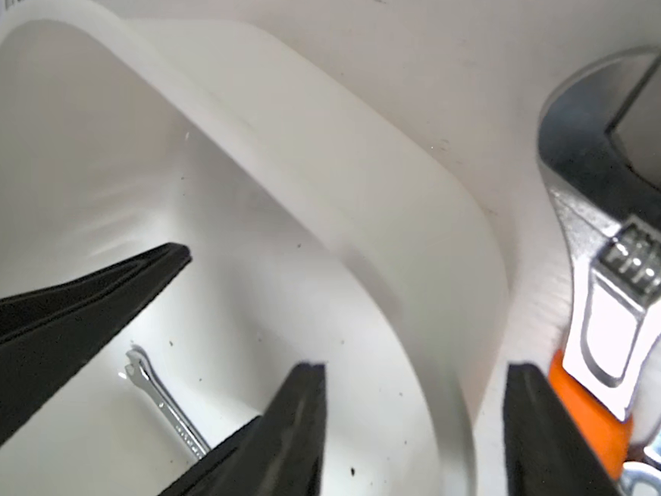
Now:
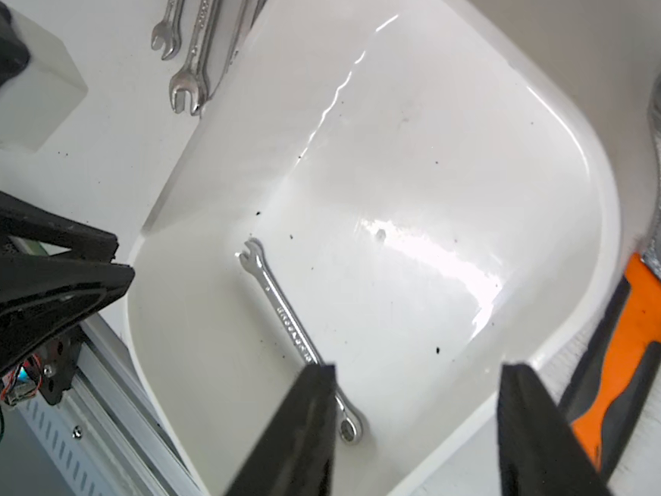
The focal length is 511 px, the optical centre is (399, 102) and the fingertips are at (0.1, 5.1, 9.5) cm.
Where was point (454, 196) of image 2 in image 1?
[324, 288]
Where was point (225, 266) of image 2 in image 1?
[111, 383]
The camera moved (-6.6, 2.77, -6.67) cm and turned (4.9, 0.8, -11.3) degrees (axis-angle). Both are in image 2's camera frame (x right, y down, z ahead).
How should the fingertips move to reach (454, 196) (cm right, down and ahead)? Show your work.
Same point in image 1: (324, 288)
Lens distortion: small
Corrected for the turn = (324, 288) rotated by (-4.9, -0.8, 11.3) degrees = (273, 319)
Shift in x = 273 − 454 = -181 px
Pixels from centre = 273 − 399 = -126 px
Depth = (focal length × move right − pixels from centre × move ahead) / shift = (511 × (-6.6) − (-126) × (-6.67)) / (-181) = (-3372.6 − 840.42) / (-181) = -4213.02 / (-181) = 23.3 cm
Right of the camera ≈ 2.5 cm
Down from the camera ≈ 4.0 cm
Offset = (right, down, depth) − fingertips = (2.5, 4.0, 23.3) − (0.1, 5.1, 9.5) = (2.4, -1.1, 13.8) cm
Would the fingertips close on that exact spot? no
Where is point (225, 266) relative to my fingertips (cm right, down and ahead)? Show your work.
Same point in image 1: (111, 383)
Lens distortion: small
Corrected for the turn = (111, 383) rotated by (-4.9, -0.8, 11.3) degrees = (30, 378)
Shift in x = 30 − 225 = -195 px
Pixels from centre = 30 − 399 = -369 px
Depth = (focal length × move right − pixels from centre × move ahead) / shift = (511 × (-6.6) − (-369) × (-6.67)) / (-195) = (-3372.6 − 2461.23) / (-195) = -5833.83 / (-195) = 29.9 cm
Right of the camera ≈ -10.2 cm
Down from the camera ≈ 9.0 cm
Offset = (right, down, depth) − fingertips = (-10.2, 9.0, 29.9) − (0.1, 5.1, 9.5) = (-10.3, 3.9, 20.4) cm
Would the fingertips close on that exact spot? no
